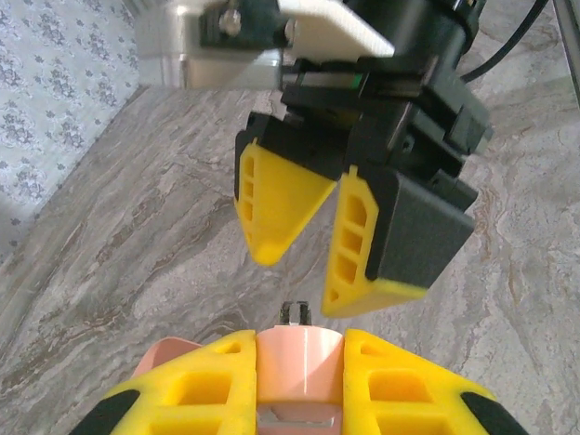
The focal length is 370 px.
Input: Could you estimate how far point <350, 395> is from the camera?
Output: Roughly 6.2 cm from the viewpoint.
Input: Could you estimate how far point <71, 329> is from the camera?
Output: Roughly 39.5 cm from the viewpoint.
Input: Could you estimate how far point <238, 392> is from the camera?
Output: Roughly 6.3 cm from the viewpoint.
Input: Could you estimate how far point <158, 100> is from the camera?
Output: Roughly 68.0 cm from the viewpoint.
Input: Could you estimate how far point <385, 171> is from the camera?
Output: Roughly 11.6 cm from the viewpoint.
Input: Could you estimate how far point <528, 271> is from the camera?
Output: Roughly 26.4 cm from the viewpoint.
